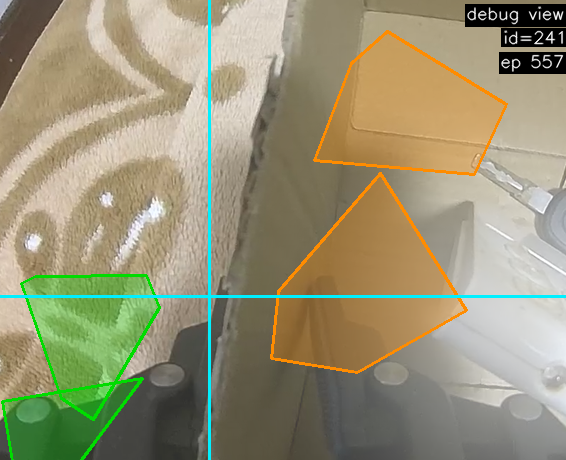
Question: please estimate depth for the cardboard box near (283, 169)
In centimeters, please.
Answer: 8.8

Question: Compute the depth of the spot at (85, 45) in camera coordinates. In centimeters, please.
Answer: 27.0

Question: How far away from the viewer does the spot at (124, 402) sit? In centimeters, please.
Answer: 7.2

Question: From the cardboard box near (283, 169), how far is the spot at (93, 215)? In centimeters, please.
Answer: 17.3

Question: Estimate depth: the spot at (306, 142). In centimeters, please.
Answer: 10.6

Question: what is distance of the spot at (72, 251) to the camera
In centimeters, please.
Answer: 22.1

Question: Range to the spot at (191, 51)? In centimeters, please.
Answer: 24.4

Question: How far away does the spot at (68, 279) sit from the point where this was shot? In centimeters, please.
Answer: 21.7

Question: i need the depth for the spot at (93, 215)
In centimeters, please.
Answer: 22.6

